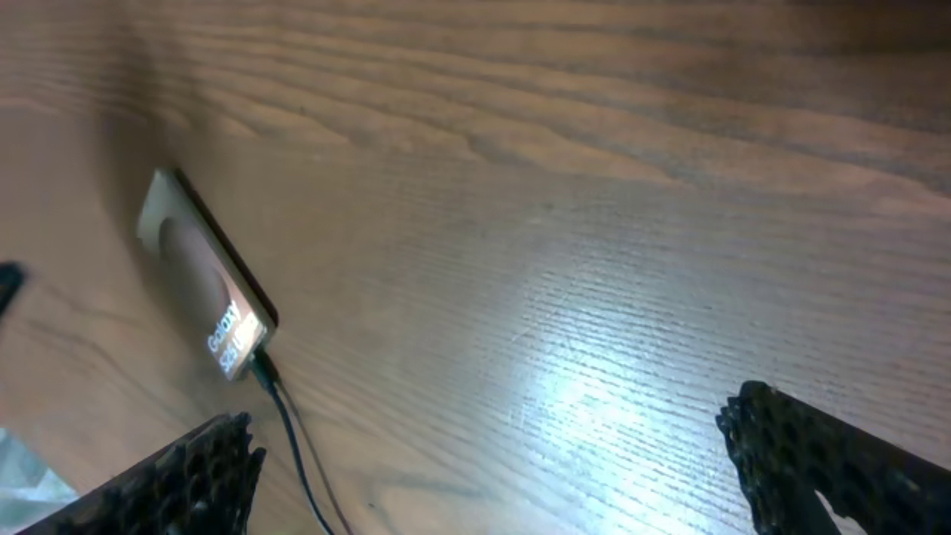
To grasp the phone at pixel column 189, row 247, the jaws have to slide left.
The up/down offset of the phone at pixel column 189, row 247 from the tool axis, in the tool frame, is 6.6 centimeters down.
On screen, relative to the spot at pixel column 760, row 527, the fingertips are higher.
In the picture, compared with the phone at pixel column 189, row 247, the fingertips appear lower.
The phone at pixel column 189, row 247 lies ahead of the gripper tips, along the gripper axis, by 26.0 centimeters.
